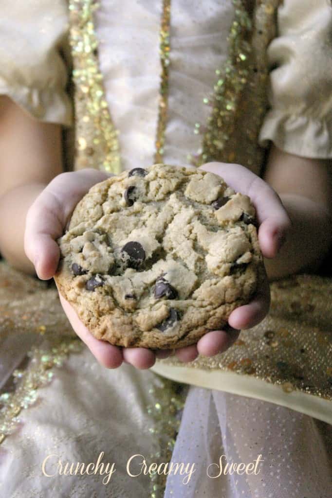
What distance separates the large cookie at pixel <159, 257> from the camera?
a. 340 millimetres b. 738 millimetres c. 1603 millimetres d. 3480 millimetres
a.
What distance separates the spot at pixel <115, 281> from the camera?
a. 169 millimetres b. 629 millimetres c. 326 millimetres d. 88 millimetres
c.
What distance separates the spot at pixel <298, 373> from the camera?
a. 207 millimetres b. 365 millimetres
b.
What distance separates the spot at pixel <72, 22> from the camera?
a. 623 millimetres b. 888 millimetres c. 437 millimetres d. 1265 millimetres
c.
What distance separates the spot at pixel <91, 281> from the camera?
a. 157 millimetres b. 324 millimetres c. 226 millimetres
b.
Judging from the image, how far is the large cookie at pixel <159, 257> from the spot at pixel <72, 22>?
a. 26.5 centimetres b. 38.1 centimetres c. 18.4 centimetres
c.
